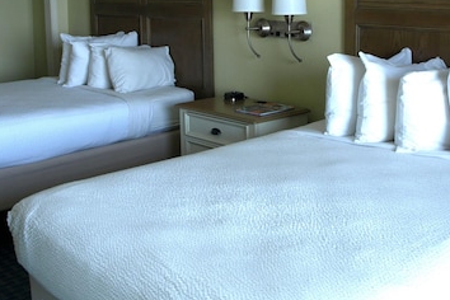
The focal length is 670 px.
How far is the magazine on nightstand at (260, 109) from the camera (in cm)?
365.0
